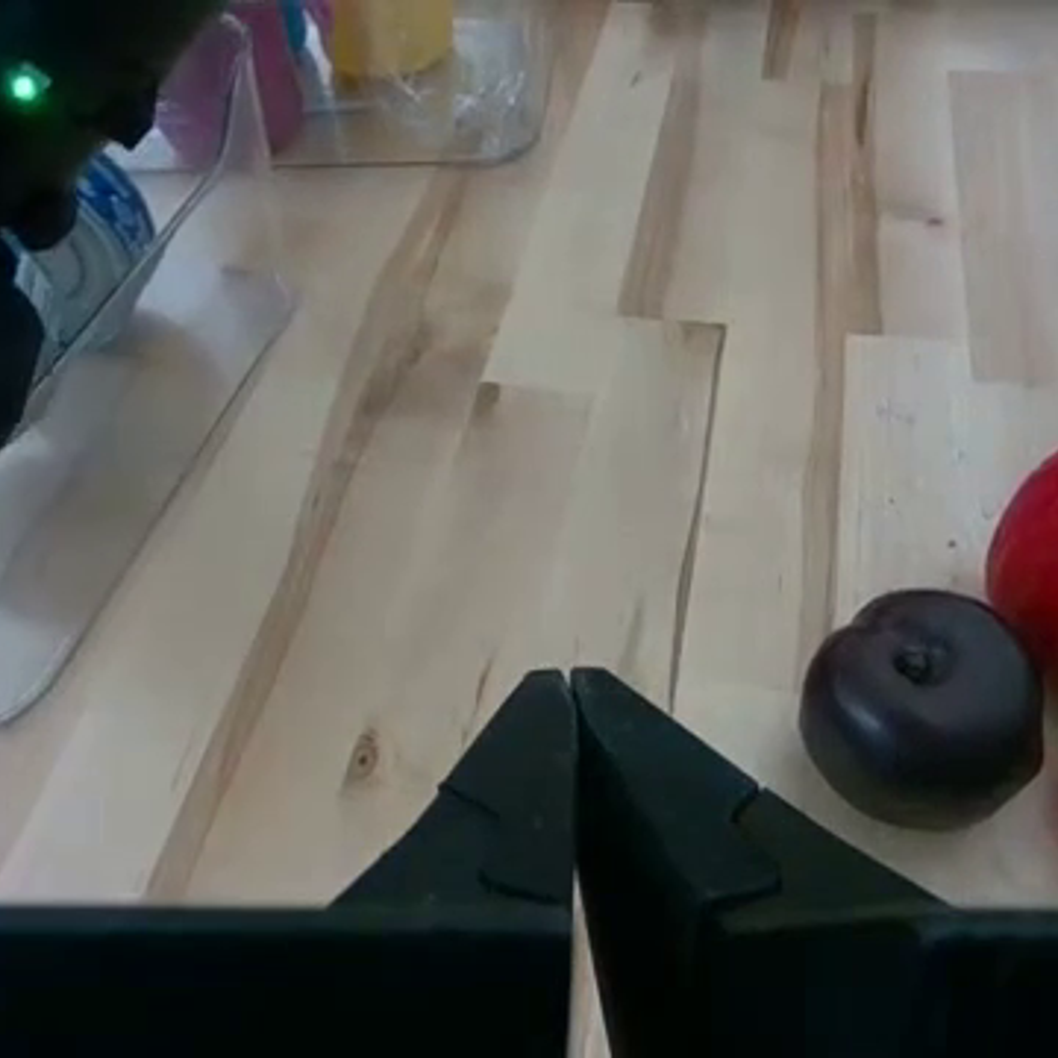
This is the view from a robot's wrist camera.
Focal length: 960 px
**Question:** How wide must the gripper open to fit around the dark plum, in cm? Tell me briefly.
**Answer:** For the dark plum, the width is 5.7 centimetres.

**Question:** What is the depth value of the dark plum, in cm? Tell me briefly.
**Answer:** The distance from the camera to the dark plum is 22.0 centimetres.

